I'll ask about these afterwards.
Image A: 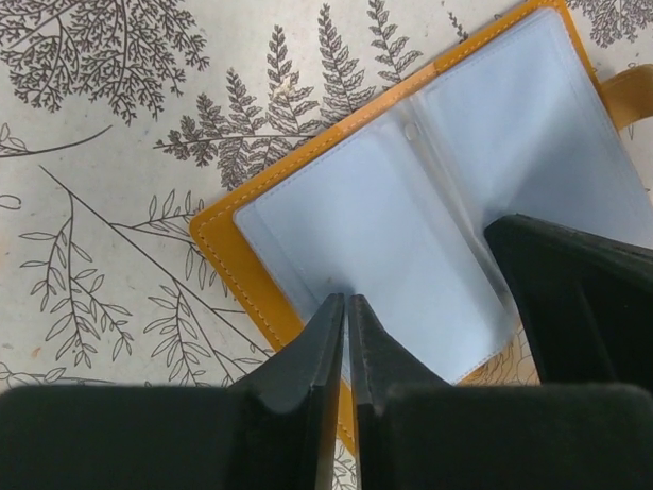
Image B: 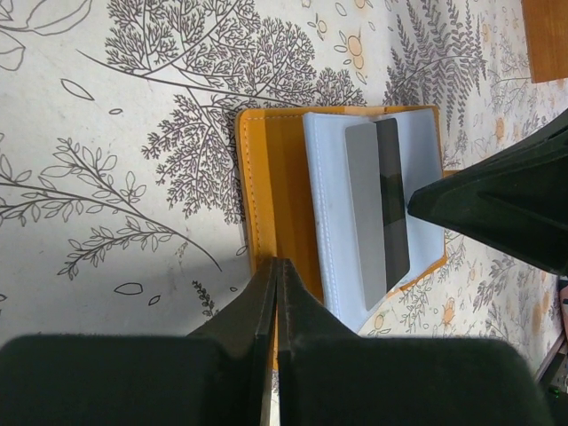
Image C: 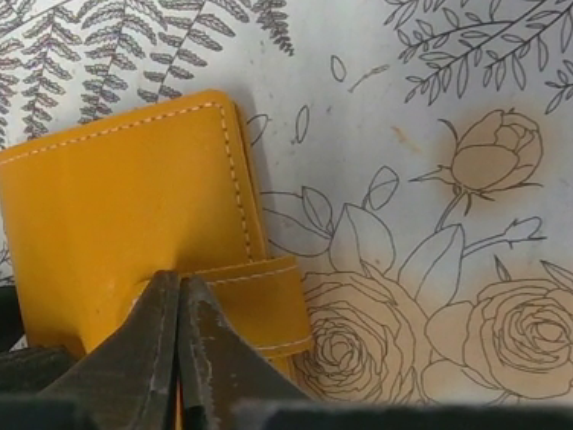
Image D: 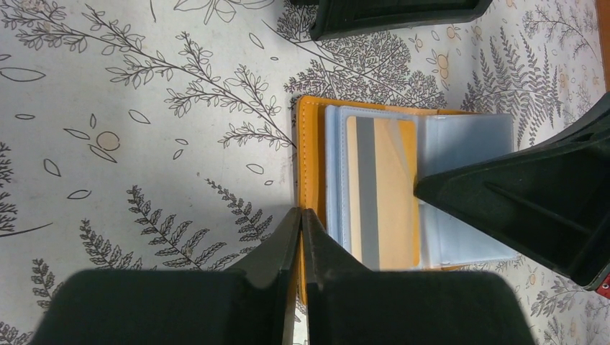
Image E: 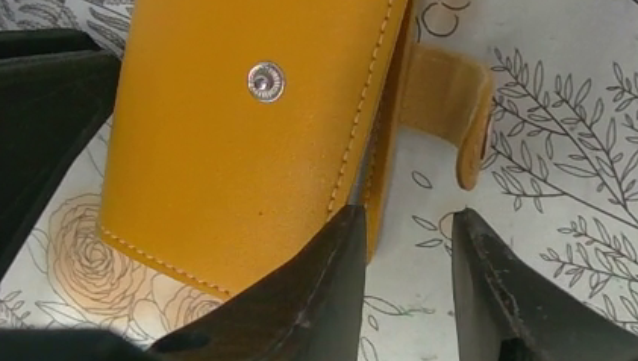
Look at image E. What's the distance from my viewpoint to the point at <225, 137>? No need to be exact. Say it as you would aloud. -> six inches
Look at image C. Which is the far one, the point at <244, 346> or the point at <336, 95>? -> the point at <336, 95>
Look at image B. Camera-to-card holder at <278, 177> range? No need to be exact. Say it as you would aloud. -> six inches
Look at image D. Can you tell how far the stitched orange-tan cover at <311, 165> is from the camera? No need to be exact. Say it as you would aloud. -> six inches
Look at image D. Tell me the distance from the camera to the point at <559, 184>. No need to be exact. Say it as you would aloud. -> six inches
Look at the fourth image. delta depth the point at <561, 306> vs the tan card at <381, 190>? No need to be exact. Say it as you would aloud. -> five inches
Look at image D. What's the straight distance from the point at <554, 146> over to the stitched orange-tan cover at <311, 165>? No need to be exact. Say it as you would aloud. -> five inches
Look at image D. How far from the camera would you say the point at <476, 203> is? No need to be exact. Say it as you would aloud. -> seven inches
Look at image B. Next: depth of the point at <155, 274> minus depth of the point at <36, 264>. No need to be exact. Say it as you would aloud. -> one inch
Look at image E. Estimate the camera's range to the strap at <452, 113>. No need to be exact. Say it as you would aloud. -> six inches
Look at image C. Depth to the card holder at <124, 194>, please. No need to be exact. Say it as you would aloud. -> six inches
